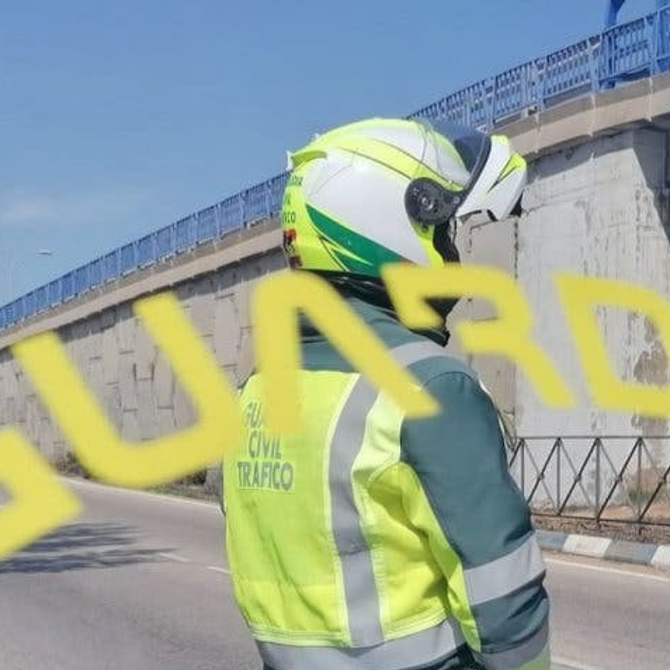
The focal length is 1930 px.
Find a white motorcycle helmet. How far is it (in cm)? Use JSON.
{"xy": [392, 195], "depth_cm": 265.1}
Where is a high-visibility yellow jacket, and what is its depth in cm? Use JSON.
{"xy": [385, 534], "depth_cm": 305.9}
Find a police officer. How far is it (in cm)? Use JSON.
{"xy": [378, 585], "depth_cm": 307.8}
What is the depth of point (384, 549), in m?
3.073
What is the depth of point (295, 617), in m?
2.995
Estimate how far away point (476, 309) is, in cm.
221.5
